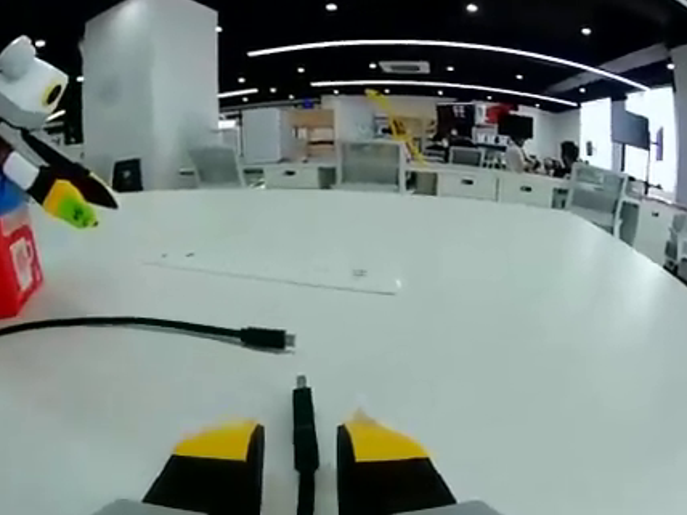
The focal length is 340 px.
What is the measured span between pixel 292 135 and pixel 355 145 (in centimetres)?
52.7

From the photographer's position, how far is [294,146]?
93.59 inches

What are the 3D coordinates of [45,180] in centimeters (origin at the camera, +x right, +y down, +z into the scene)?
(-22.8, -6.2, 18.3)

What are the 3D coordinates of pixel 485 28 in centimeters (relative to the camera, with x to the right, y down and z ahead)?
(201.5, -300.9, 347.9)

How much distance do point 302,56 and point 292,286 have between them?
555.1cm

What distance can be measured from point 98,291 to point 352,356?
9.67 inches

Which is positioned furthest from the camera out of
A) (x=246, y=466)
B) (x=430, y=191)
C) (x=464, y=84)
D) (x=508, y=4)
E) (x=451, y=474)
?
(x=464, y=84)

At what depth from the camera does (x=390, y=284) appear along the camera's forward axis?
11.96 inches

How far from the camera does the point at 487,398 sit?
16.0 cm

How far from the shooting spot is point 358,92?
16.676 ft

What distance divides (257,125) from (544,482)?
2311 mm

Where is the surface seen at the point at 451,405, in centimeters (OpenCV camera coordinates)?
(5.8, 7.5, 15.7)

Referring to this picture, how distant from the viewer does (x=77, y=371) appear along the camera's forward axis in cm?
15.3

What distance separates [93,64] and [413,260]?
365.1 centimetres

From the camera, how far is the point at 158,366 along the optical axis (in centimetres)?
17.3

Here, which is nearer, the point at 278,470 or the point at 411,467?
the point at 411,467

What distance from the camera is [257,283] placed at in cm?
29.8

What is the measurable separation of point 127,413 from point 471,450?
16.6cm

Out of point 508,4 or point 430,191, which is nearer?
point 430,191

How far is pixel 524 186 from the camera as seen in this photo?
6.252 ft

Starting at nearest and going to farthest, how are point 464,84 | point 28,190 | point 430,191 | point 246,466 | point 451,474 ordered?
1. point 246,466
2. point 451,474
3. point 28,190
4. point 430,191
5. point 464,84

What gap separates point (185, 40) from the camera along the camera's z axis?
2489 mm
